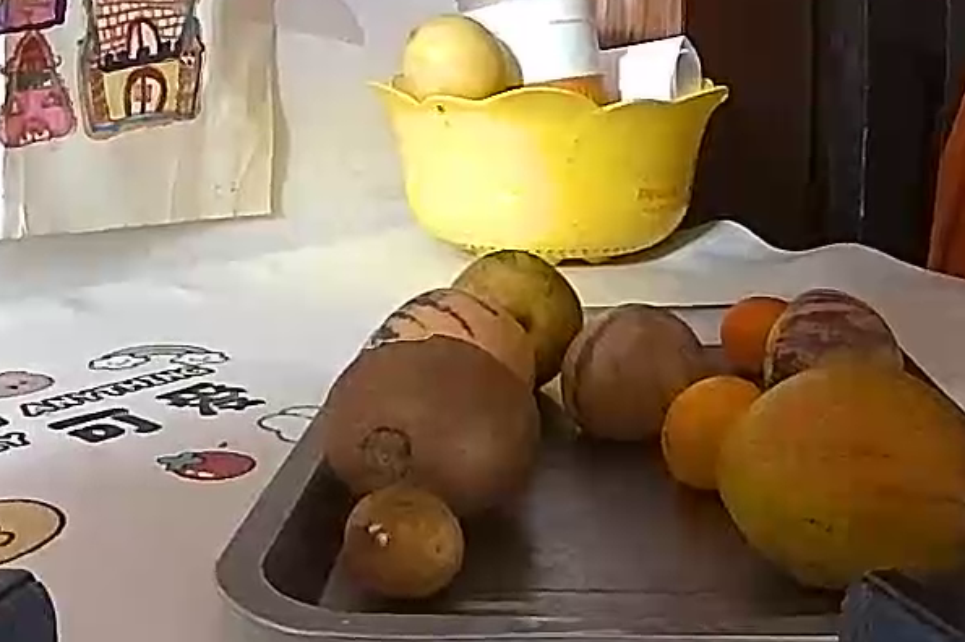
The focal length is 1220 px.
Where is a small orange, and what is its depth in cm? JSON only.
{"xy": [680, 427], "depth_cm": 34.1}
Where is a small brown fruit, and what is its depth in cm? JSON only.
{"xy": [636, 360], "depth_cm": 38.4}
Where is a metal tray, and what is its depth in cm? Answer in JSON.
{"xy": [609, 558], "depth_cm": 30.2}
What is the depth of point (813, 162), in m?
0.958
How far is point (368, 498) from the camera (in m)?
0.284
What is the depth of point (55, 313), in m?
0.570
